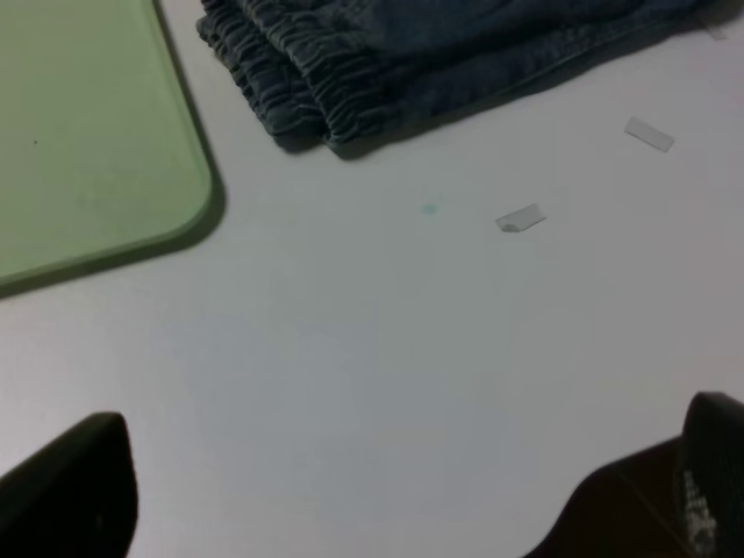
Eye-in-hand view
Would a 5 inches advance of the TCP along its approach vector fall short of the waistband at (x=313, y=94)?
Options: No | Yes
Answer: Yes
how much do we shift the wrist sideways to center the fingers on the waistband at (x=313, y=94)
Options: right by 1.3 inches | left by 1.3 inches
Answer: left by 1.3 inches
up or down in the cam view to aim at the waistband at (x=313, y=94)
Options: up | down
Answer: up
